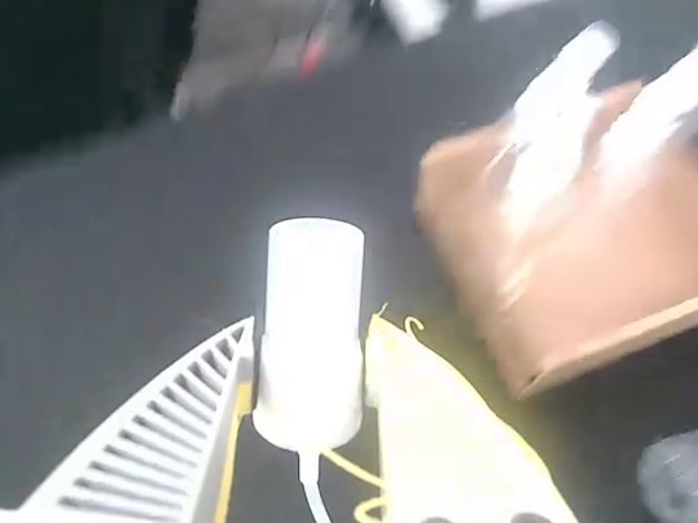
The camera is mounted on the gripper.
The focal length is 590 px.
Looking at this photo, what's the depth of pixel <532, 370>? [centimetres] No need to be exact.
35 centimeters.

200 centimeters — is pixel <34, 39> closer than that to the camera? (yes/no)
Yes.

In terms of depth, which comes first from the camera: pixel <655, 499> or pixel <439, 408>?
Pixel <439, 408>.

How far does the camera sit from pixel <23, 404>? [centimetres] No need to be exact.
39 centimeters.

